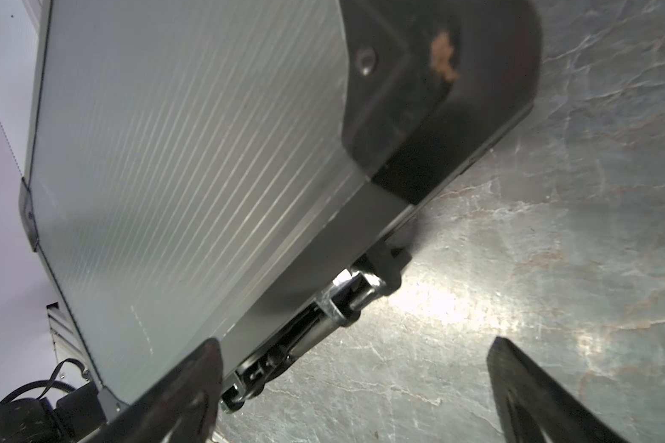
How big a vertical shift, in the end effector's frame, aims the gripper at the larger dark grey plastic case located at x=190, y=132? Up 6.0 centimetres
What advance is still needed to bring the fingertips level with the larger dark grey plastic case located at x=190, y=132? 4.3 centimetres
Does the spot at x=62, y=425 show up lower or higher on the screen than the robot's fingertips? Lower
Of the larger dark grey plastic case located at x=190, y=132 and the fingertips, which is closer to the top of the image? The larger dark grey plastic case located at x=190, y=132
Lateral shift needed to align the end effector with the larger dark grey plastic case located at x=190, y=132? Left 6.2 centimetres
